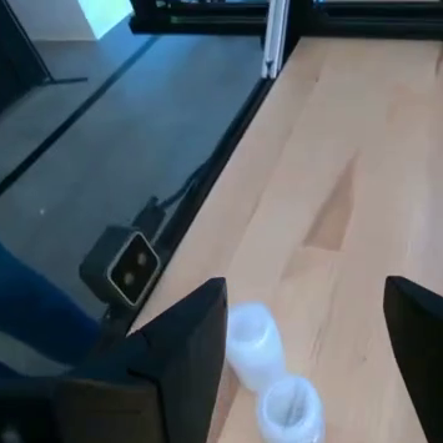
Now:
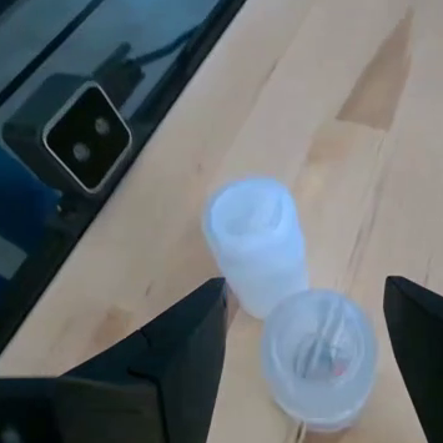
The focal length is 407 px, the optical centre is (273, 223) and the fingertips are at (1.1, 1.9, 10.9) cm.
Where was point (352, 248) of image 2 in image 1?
[314, 343]
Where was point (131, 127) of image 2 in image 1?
[159, 255]
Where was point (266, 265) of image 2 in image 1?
[258, 359]
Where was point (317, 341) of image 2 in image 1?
[292, 407]
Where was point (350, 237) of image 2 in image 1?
[312, 335]
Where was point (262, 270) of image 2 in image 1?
[255, 362]
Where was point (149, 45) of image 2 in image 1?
[168, 191]
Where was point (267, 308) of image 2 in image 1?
[259, 387]
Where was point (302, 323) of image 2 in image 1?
[282, 394]
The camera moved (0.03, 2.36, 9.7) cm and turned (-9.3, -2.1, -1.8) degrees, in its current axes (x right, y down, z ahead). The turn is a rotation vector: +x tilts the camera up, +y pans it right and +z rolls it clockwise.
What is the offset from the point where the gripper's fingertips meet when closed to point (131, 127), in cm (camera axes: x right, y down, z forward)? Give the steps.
Same point in image 1: (159, 255)
Lens distortion: small
With the camera's turn undone = (159, 255) rotated by (9.3, 2.1, 1.8) degrees = (175, 185)
Disparity in y = 185 - 127 = 58 px
Pixels from centre = 185 - 223 = -38 px
Depth = (focal length * move down - pixels from centre * move ahead) / disparity = (407 * 2.36 - (-38) * 9.7) / 58 = (960.52 - (-368.6)) / 58 = 1329.12 / 58 = 22.9 cm
Right of the camera = (x - centre x) * depth / focal length = (131 - 273) * 22.9 / 407 = -8.0 cm
Down from the camera = (y - centre y) * depth / focal length = (127 - 223) * 22.9 / 407 = -5.4 cm
Offset = (right, down, depth) - fingertips = (-8.0, -5.4, 22.9) - (1.1, 1.9, 10.9) = (-9.1, -7.3, 12.0) cm
Between the fingers? no
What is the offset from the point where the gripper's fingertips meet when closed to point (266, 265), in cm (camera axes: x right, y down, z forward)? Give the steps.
Same point in image 1: (258, 359)
Lens distortion: small, but the shift is too small to rely on once the turn is undone
Depth by eye: about 13.3 cm
Right of the camera = (x - centre x) * depth / focal length = (266 - 273) * 13.3 / 407 = -0.2 cm
Down from the camera = (y - centre y) * depth / focal length = (265 - 223) * 13.3 / 407 = 1.4 cm
Offset = (right, down, depth) - fingertips = (-0.2, 1.4, 13.3) - (1.1, 1.9, 10.9) = (-1.3, -0.5, 2.4) cm
Between the fingers? no
